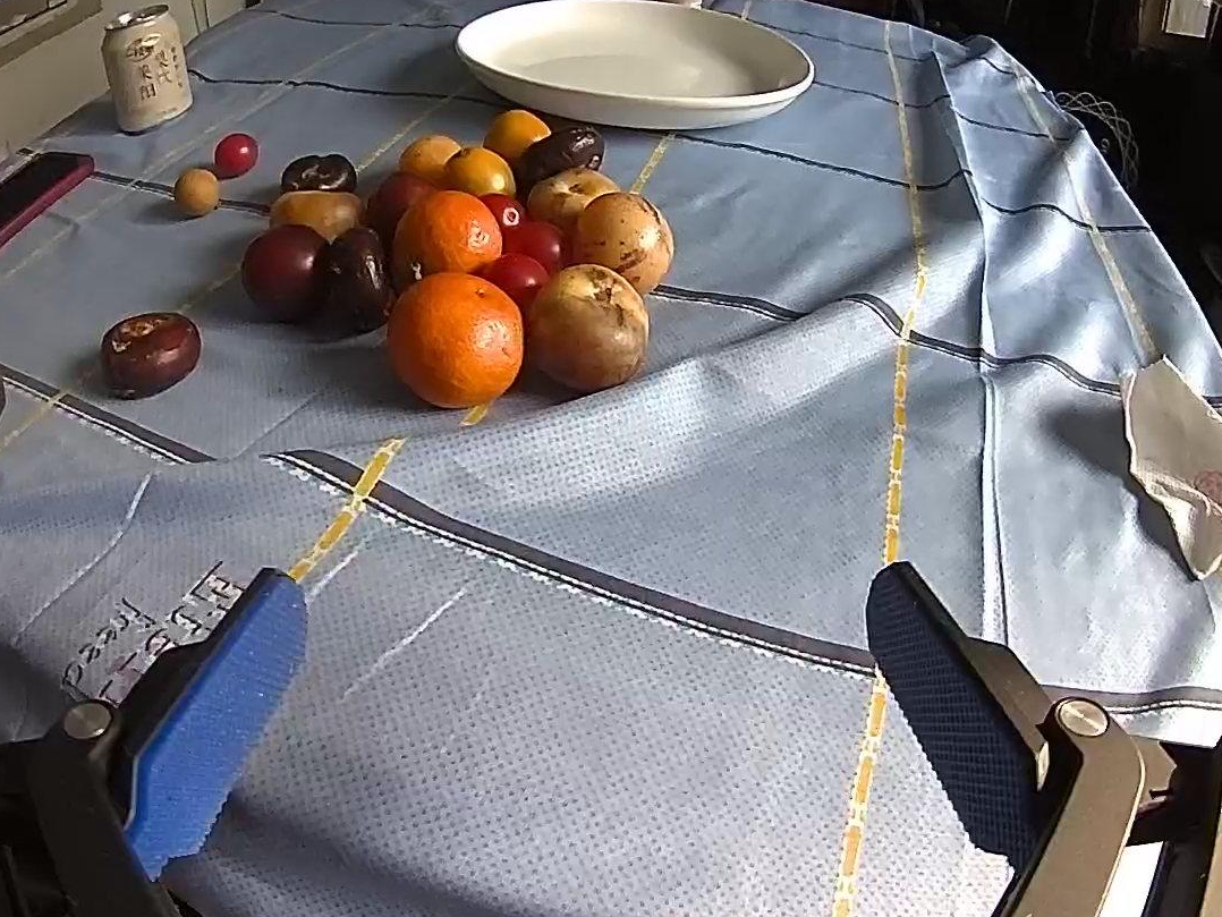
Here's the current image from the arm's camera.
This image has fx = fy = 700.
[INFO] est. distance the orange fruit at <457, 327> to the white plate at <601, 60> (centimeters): 37.5
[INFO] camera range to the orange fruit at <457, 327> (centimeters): 22.2
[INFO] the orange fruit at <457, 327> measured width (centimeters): 4.5
